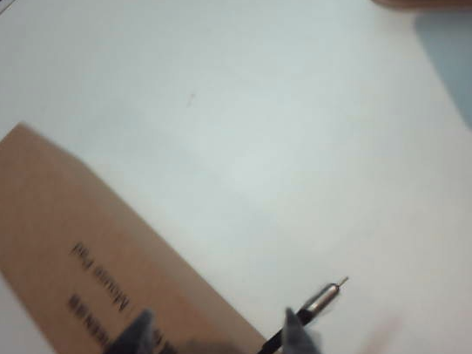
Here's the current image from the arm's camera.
lateral delta fingertips to the cardboard box seen at x=84, y=261
Roughly is fine. Use a full sentence.
For the fingers to line up with the cardboard box seen at x=84, y=261, the hand should shift 9 cm to the left.
How far in front of the end effector tip, along its axis, is the cardboard box seen at x=84, y=261? Roughly is fine. Use a full sentence.
Moving straight along its axis, the tool tip reaches the level of the cardboard box seen at x=84, y=261 after 10 cm.
